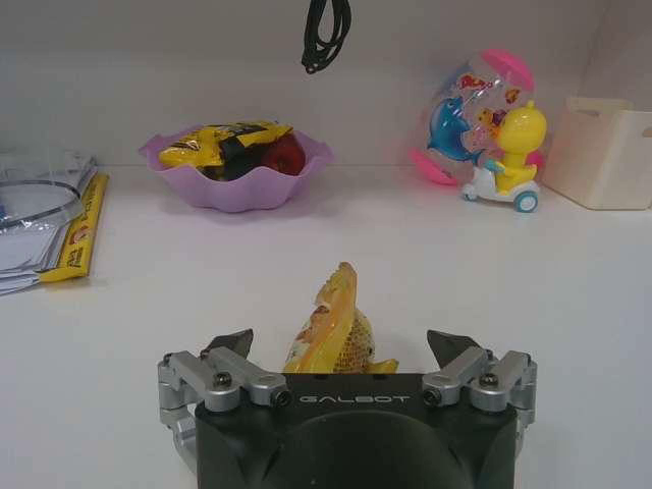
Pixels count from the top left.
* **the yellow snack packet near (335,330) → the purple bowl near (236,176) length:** 10.2 inches
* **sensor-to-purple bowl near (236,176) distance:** 15.9 inches
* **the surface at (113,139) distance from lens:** 21.3 inches
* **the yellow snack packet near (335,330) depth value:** 7.4 inches
